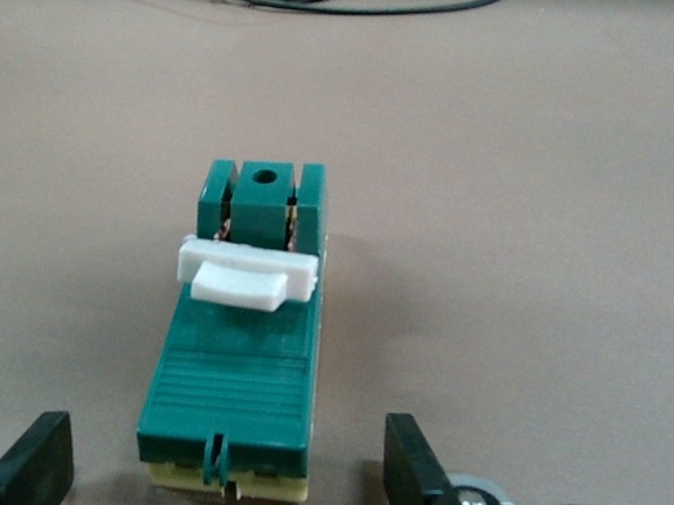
Question: What would a ruler say the white slider at pixel (230, 274) is, lengthwise?
Answer: about 0.037 m

Question: Depth estimate for the white slider at pixel (230, 274), please.
Answer: about 0.141 m

